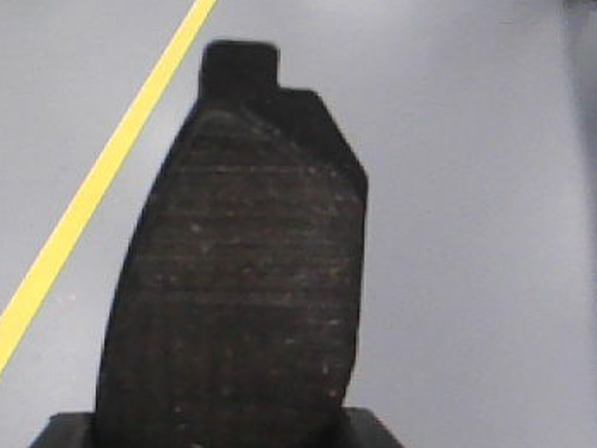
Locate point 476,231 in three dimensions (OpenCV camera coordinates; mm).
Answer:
(357, 17, 1766)

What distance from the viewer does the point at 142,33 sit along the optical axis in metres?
2.348

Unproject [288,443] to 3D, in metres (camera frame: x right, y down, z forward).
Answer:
(-0.001, 0.032, 0.123)

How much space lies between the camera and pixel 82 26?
2356mm

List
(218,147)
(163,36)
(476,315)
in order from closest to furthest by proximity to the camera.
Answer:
(218,147) → (476,315) → (163,36)

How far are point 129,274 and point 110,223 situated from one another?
5.305 ft

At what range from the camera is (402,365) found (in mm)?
1461

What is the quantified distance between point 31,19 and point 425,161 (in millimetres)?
1206

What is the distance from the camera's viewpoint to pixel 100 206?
5.702 ft

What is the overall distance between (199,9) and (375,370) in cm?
142.0

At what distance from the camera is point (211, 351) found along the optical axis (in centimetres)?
12.1

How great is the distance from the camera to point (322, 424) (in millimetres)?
123

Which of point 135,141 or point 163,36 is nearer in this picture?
point 135,141

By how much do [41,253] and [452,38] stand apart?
1.360 m

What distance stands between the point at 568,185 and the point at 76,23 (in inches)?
54.30

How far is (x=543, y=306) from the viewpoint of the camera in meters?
1.611

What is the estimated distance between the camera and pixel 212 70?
12.1 cm

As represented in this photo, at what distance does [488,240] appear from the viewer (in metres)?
1.750

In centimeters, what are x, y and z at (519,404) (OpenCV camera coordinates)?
(35.7, 29.6, 141.8)

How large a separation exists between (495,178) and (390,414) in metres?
0.737

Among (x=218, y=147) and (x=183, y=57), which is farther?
(x=183, y=57)

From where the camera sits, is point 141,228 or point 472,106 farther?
point 472,106

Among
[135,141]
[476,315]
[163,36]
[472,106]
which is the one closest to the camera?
[476,315]
